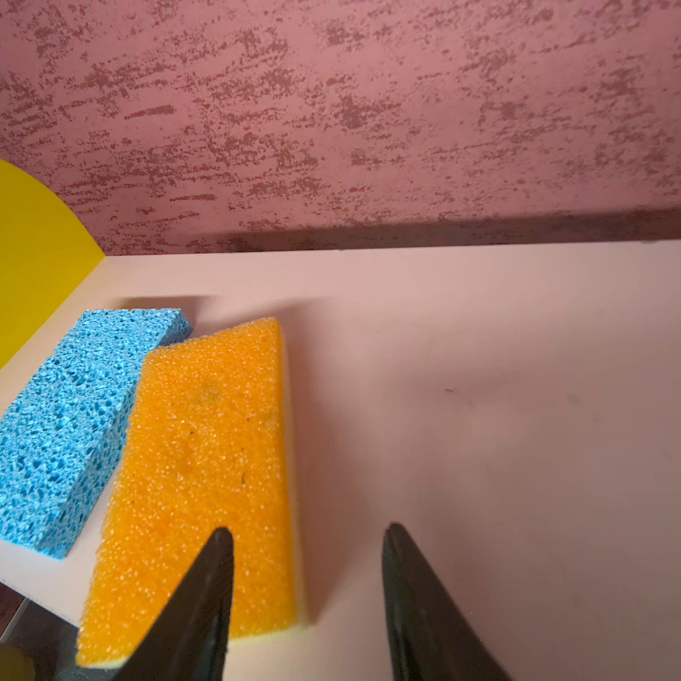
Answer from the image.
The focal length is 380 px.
Of the two ends of the x-interval covering the blue sponge located at (22,492) and the yellow sponge located at (204,476), which, left or right, is set by the blue sponge located at (22,492)?
Answer: left
Turn the photo upside down with a half-turn. Is the blue sponge located at (22,492) then to the left or right of the yellow sponge located at (204,476)?
Answer: right
